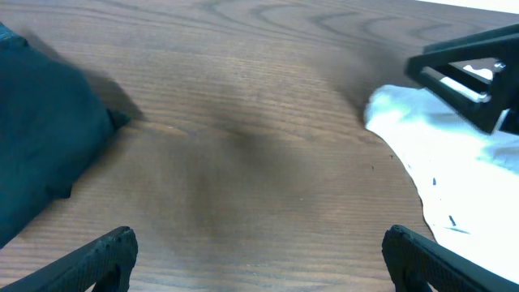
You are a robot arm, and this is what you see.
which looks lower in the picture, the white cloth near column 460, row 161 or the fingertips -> the fingertips
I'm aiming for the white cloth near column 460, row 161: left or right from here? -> right
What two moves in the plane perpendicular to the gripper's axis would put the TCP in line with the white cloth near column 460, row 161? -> right: 299 mm, down: 122 mm
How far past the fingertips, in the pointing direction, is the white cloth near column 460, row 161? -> 273 mm
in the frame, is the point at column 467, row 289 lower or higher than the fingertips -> lower
